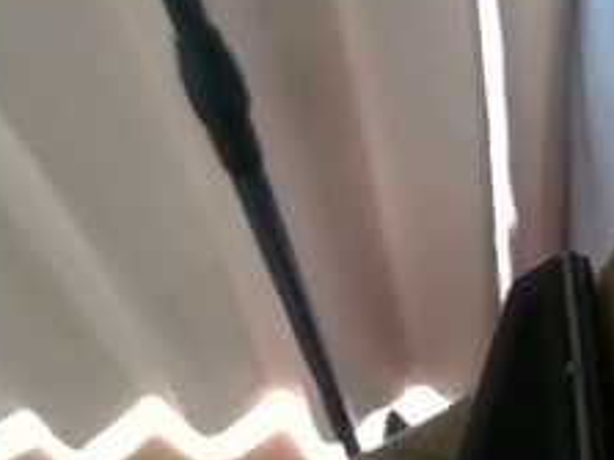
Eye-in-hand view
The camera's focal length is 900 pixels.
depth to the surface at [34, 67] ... 79.9cm
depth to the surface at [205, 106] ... 54.9cm
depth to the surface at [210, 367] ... 120.9cm
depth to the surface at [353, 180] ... 94.2cm
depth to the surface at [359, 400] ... 125.4cm
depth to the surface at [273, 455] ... 133.9cm
